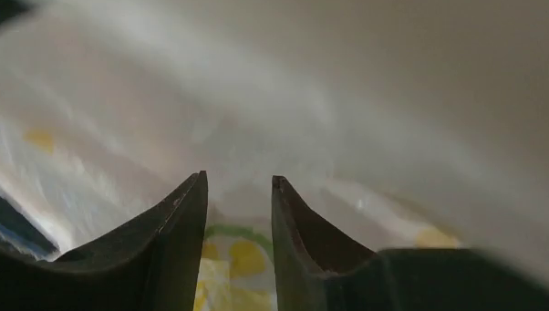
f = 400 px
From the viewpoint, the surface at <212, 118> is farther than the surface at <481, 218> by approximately five centimetres.
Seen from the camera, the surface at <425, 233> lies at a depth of twenty centimetres.
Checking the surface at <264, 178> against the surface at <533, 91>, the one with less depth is the surface at <533, 91>.
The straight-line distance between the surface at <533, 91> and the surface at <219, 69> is fifteen centimetres.
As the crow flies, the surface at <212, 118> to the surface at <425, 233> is thirteen centimetres.
